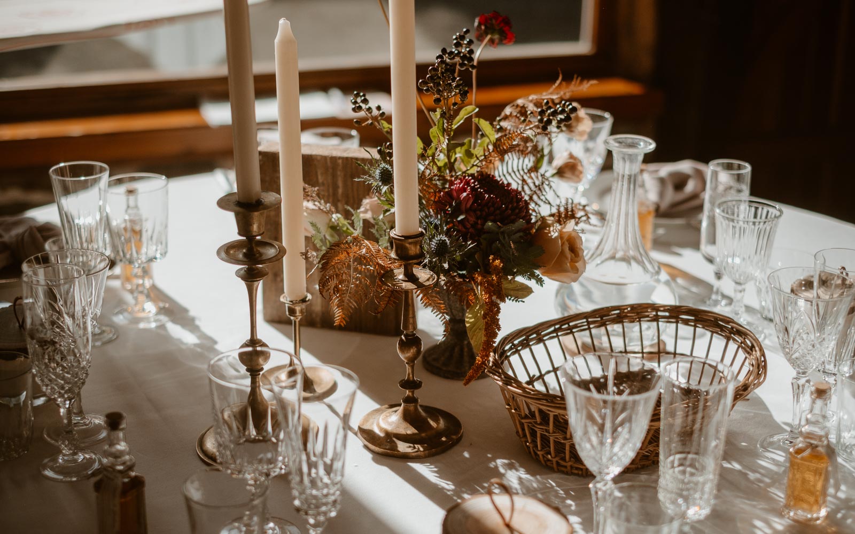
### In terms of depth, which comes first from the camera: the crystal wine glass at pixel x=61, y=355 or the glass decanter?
The crystal wine glass sits closer.

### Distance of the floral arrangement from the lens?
Looks like 124 cm.

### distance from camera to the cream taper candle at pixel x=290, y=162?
I'd estimate 121 cm.

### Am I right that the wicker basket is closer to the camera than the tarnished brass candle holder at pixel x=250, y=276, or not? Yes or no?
No

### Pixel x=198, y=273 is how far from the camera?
Looks like 164 cm.

